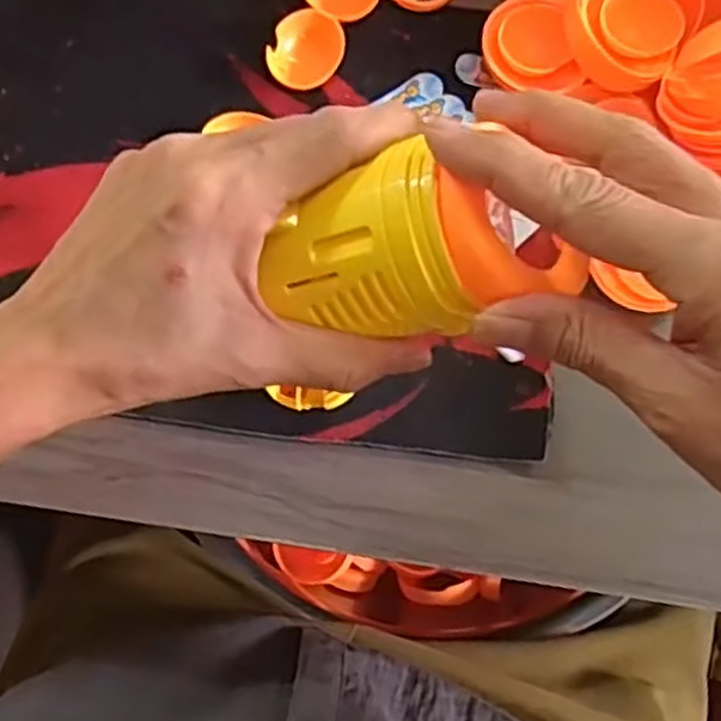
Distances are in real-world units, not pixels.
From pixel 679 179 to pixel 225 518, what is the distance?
241 millimetres

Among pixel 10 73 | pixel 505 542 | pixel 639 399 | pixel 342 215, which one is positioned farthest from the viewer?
pixel 10 73

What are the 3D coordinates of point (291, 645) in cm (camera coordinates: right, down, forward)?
(-3.6, 14.8, 42.6)

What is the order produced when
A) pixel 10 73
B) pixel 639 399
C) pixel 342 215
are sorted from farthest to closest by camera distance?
pixel 10 73
pixel 342 215
pixel 639 399

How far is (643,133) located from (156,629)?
14.05 inches

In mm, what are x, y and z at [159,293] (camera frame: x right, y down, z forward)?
(-58, -19, 238)

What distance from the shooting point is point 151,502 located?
373 millimetres

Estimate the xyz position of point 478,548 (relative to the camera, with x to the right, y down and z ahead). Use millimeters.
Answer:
(52, 83, 367)

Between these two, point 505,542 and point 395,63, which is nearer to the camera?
point 505,542

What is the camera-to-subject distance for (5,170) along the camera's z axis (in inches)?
15.75

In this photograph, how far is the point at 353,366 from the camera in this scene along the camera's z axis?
0.843ft

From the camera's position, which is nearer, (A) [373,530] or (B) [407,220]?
(B) [407,220]

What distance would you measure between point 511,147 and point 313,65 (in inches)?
8.89

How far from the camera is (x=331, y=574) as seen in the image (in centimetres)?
54.7

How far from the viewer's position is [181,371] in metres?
0.25

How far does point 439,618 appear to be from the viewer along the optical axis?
1.958ft

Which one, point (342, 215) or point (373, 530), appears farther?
point (373, 530)

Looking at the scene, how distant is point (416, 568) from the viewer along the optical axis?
580 mm

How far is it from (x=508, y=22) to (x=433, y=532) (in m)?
0.24

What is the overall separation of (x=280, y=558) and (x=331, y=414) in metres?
0.22

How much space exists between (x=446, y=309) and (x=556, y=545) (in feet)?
0.56

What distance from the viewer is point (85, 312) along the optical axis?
240 millimetres

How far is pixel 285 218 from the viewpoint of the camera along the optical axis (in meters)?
0.25
